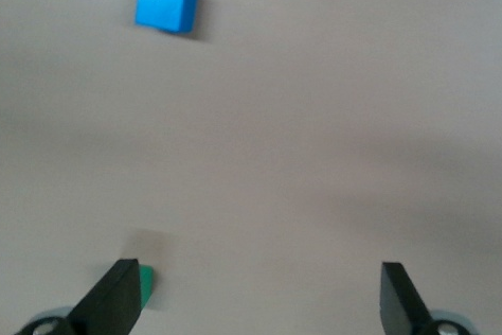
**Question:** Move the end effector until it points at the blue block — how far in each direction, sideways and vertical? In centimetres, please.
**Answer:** Left by 12 cm, up by 15 cm

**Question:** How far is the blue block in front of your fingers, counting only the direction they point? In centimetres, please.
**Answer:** 27 cm

